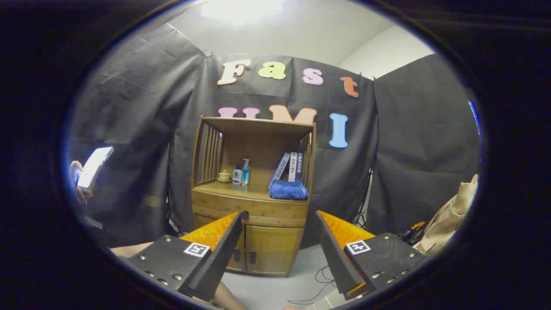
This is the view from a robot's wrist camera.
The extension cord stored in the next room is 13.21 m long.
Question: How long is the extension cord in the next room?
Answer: The extension cord in the next room is 13.21 m long.

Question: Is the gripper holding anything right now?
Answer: No, nothing

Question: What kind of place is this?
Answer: It is an indoor area enclosed by black cloth, with a wooden cabinet standing against the back.

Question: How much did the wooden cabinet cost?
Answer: Can't tell from the photo

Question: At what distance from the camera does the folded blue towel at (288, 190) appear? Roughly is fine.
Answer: 0.60 metres

